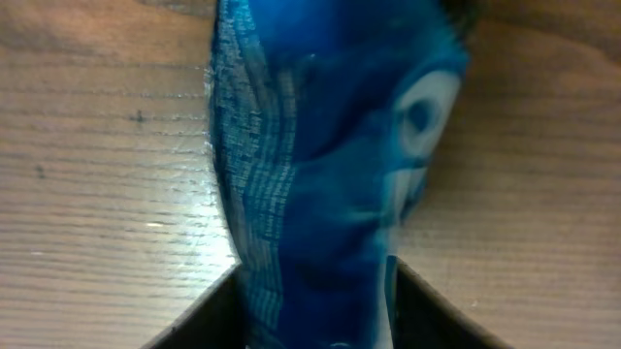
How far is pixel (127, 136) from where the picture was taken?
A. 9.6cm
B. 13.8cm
A
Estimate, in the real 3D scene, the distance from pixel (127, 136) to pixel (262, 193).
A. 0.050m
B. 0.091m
A
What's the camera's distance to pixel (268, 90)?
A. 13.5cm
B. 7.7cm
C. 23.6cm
B
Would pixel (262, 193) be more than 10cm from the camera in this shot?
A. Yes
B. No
B
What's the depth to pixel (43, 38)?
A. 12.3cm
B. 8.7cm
B
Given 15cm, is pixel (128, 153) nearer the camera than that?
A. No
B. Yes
B
